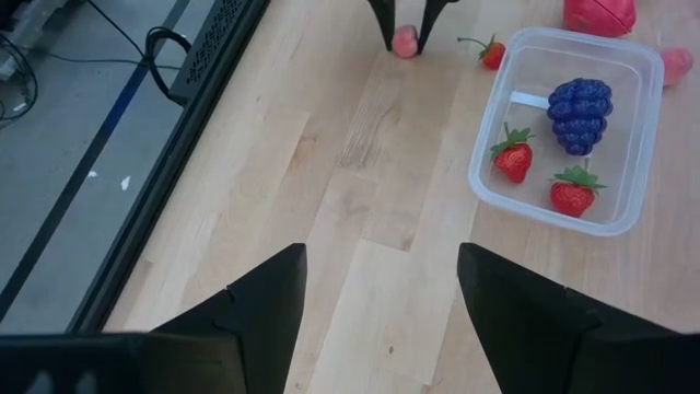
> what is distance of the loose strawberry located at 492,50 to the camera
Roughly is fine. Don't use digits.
thirty-six centimetres
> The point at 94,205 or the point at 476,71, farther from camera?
the point at 94,205
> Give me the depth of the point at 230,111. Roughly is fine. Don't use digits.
forty centimetres
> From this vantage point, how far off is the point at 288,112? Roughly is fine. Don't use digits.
thirty-nine centimetres
